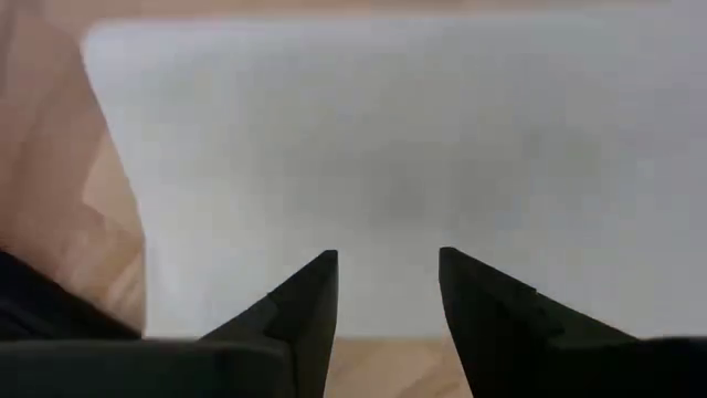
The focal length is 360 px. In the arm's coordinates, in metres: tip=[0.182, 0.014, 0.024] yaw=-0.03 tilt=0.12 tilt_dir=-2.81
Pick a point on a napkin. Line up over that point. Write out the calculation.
Napkin: at (386, 155)
Spot straight below the gripper: (392, 216)
Gap right in the picture ≈ -0.003 m
Gap up in the picture ≈ 0.025 m
Picture right, in the arm's axes = (cos(yaw), sin(yaw)) = (cos(-0.03), sin(-0.03)) = (1.000, -0.030)
Picture up, in the arm's axes = (-sin(yaw), cos(yaw)) = (0.030, 1.000)
Move = gap right × picture right + gap up × picture up = -0.003 × (1.000, -0.030) + 0.025 × (0.030, 1.000) = (-0.002, 0.025) m
Target = tip + move = (0.182, 0.014) + (-0.002, 0.025) = (0.180, 0.039) m
Distance to move = √((-0.002)² + 0.025²) = 0.025 m
Lined up before moving (within 0.02 m)? 0.025 ≥ 0.02, so no
